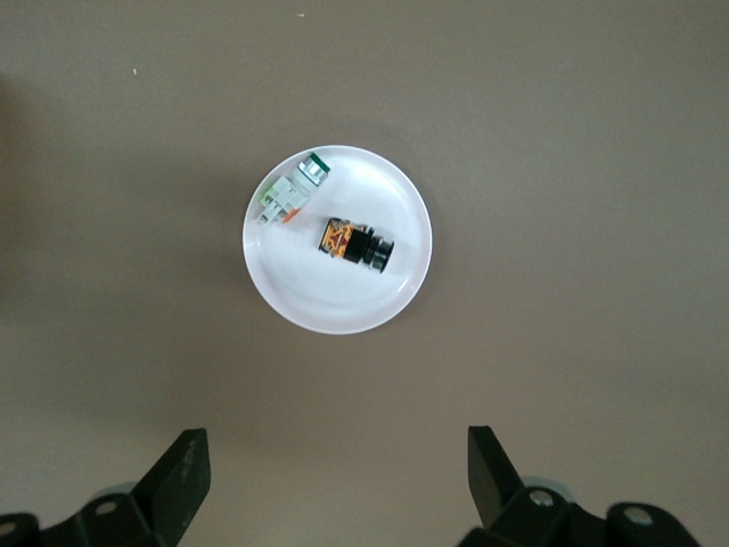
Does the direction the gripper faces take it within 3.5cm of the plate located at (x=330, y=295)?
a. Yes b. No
a
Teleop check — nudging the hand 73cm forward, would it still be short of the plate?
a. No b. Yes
a
